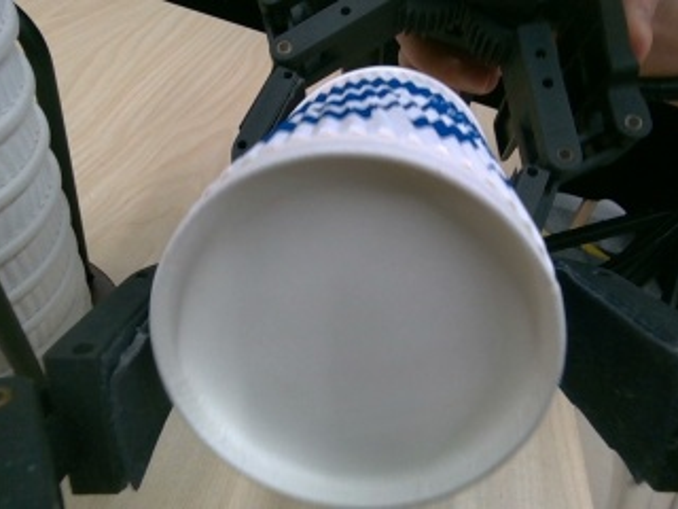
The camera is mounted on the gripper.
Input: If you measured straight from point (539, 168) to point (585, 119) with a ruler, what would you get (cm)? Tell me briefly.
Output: It's about 2.7 cm.
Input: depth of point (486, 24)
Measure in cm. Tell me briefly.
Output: Somewhere near 14.6 cm.
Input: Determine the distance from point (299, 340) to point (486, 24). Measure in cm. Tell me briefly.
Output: It comes to 12.6 cm.
